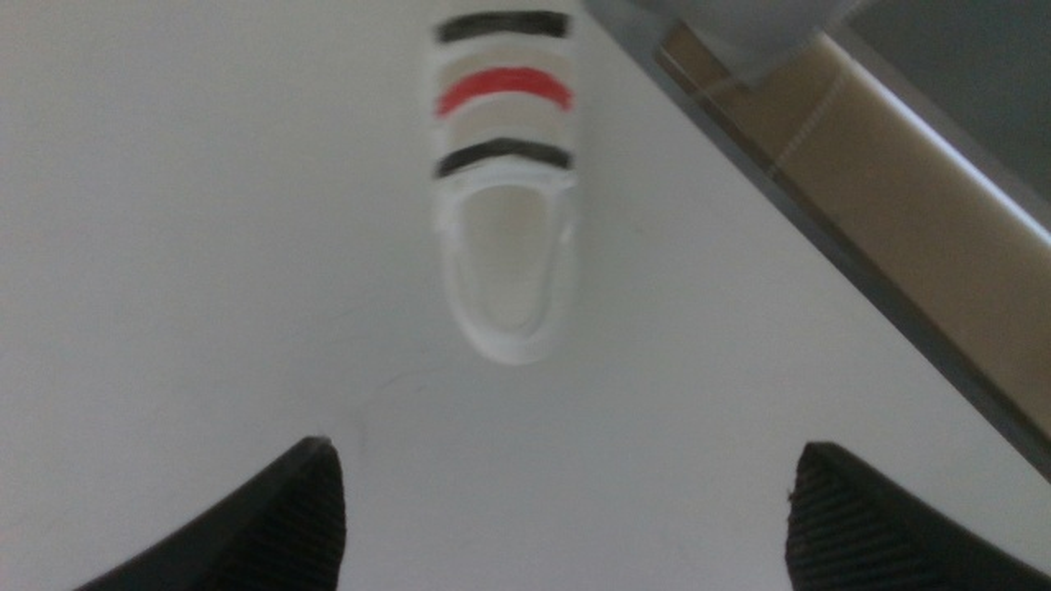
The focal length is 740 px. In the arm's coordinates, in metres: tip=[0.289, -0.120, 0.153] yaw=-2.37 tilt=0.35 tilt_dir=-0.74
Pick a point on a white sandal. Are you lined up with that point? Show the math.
White sandal: pixel (504, 214)
Where the gripper would land: (551, 391)
Error right in the image ≈ -0.014 m
Error up in the image ≈ 0.056 m
Image right, in the arm's axes = (cos(yaw), sin(yaw)) = (cos(-2.37), sin(-2.37)) = (-0.717, -0.697)
Image up, in the arm's axes = (-sin(yaw), cos(yaw)) = (0.697, -0.717)
Move = error right × image right + error up × image up = -0.014 × (-0.717, -0.697) + 0.056 × (0.697, -0.717) = (0.049, -0.030) m
Goal = tip + move = (0.289, -0.120) + (0.049, -0.030) = (0.338, -0.150) m
Distance to move = √(0.049² + (-0.030)²) = 0.057 m
Lined up (within 0.02 m)? 0.057 ≥ 0.02, so no
